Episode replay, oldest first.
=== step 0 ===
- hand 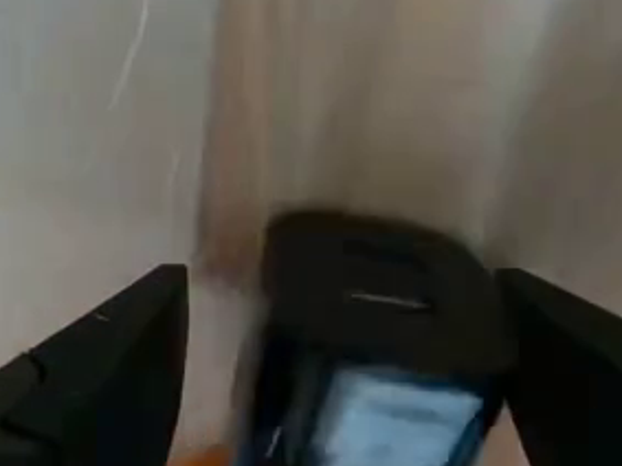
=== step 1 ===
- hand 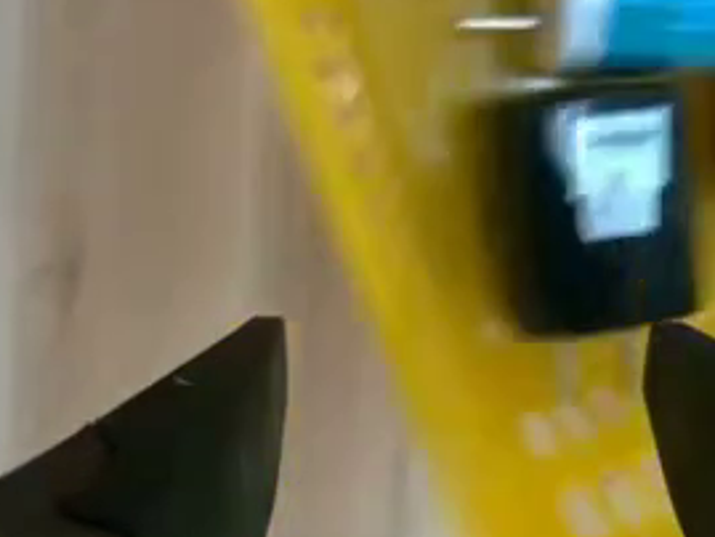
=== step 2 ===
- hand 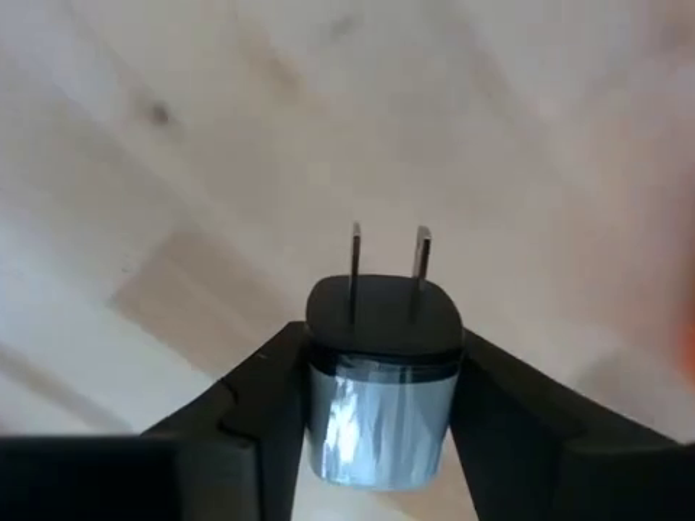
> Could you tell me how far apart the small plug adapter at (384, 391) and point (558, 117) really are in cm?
10.0 centimetres.
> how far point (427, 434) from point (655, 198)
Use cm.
11.9 centimetres.
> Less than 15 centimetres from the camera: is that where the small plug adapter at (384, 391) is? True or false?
True.
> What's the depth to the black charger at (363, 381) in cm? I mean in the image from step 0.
8.8 centimetres.
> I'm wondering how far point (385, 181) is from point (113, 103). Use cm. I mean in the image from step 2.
7.6 centimetres.
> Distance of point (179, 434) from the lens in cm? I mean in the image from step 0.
13.5 centimetres.
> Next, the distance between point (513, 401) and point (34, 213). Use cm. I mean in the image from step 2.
12.8 centimetres.
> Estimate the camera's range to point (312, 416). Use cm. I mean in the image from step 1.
17.3 centimetres.
